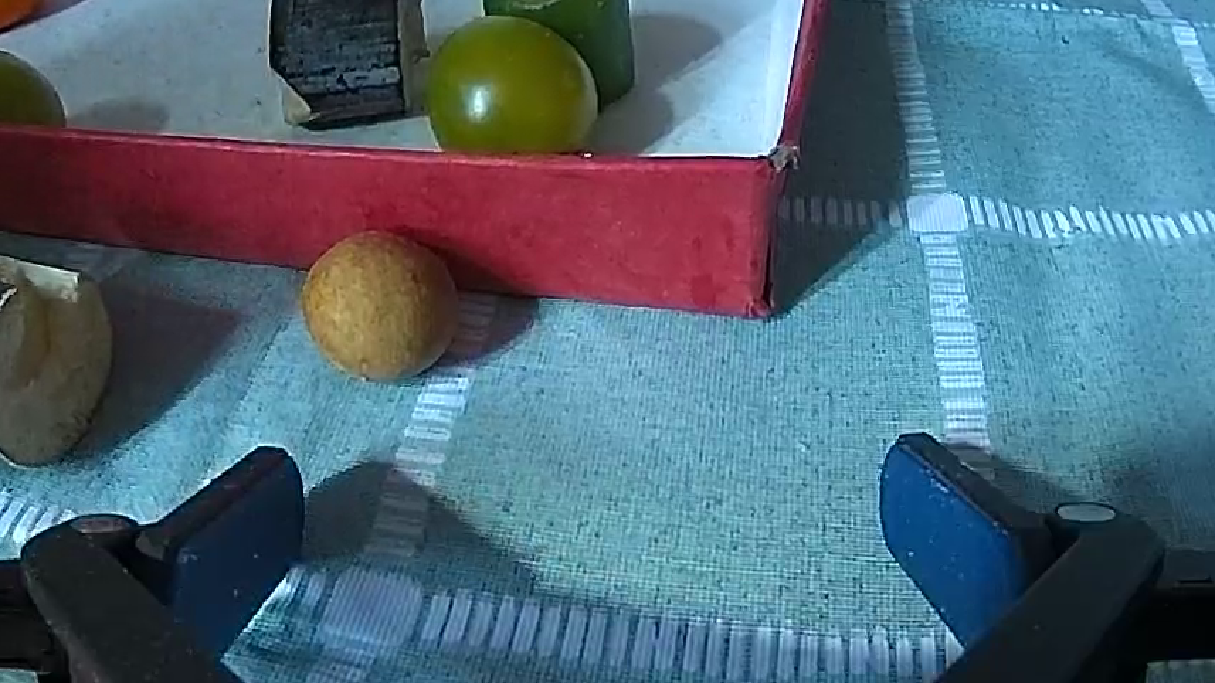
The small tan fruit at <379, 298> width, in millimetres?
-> 26mm
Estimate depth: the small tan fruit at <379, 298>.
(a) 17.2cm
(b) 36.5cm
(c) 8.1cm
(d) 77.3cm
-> a
